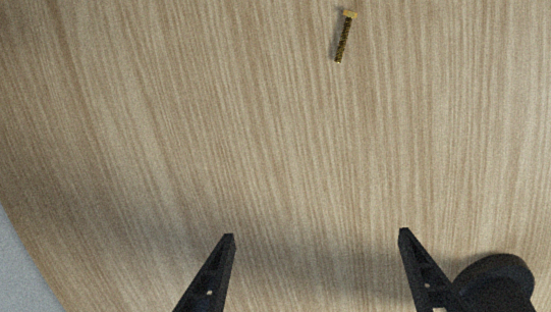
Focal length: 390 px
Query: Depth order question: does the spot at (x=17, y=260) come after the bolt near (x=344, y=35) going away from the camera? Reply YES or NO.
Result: YES
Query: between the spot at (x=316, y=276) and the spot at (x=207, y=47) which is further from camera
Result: spot at (x=316, y=276)
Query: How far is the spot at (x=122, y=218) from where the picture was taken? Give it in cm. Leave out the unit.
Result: 32.7
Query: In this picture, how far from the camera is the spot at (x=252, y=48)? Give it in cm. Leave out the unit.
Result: 25.7
